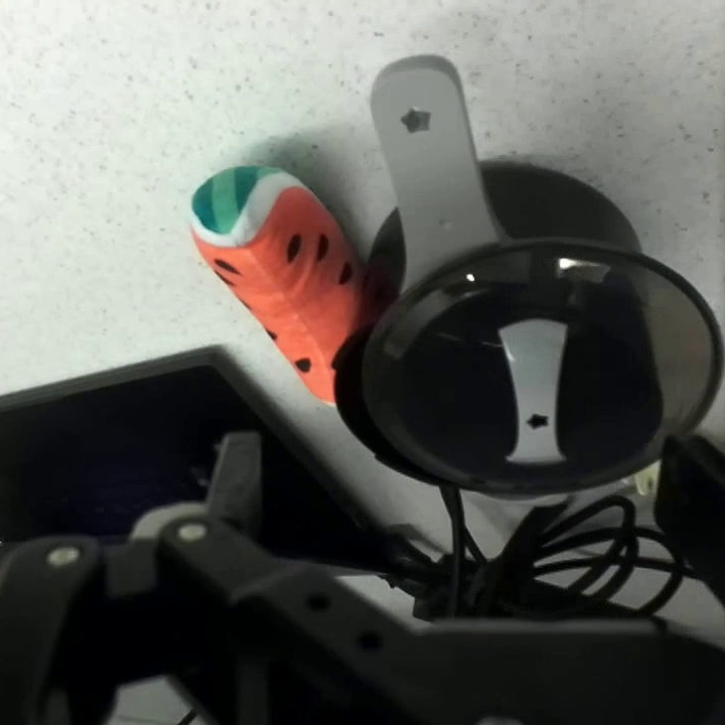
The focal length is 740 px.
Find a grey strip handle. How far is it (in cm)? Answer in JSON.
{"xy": [419, 107], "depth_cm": 18.7}
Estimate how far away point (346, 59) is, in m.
0.260
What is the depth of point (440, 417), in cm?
24.7
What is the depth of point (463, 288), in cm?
21.7
